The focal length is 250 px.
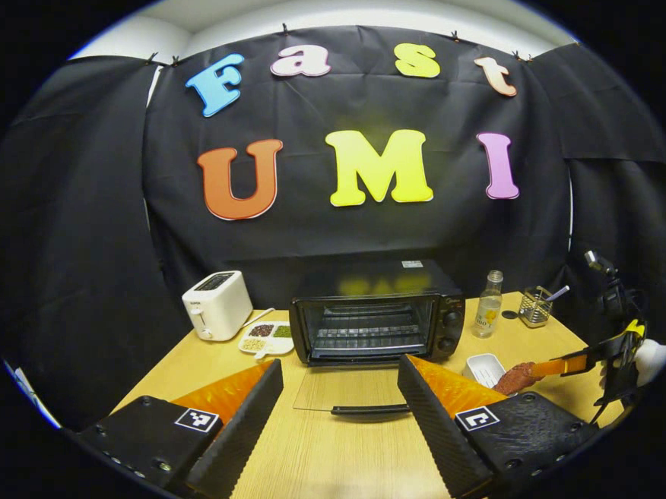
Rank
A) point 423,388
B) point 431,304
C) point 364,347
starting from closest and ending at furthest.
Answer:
point 423,388 < point 431,304 < point 364,347

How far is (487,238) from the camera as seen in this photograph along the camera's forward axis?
28.94 inches

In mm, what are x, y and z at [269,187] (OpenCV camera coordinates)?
(-206, -228, 748)

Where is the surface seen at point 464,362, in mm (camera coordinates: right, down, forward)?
(277, 270, 407)

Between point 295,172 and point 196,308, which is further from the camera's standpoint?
point 295,172

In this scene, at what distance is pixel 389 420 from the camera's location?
0.981 ft

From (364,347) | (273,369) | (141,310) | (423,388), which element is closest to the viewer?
(423,388)

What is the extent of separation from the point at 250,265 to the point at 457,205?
729 millimetres

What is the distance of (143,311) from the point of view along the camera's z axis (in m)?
0.637

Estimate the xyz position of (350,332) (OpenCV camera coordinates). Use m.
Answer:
(0.039, 0.212, 0.517)

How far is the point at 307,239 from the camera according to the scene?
768mm

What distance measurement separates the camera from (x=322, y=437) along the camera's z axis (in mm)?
276

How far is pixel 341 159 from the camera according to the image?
2.406ft

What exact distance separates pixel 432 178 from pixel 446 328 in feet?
1.836

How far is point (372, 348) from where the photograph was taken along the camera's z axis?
45.9cm

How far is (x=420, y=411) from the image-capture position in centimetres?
8.8

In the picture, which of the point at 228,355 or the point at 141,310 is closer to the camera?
the point at 228,355

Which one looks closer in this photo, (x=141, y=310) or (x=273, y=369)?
(x=273, y=369)

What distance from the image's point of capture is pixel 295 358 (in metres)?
0.496

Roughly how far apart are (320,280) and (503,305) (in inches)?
22.30

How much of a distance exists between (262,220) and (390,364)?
0.607m

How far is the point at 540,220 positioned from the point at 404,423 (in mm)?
930

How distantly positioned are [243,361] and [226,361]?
0.045 m
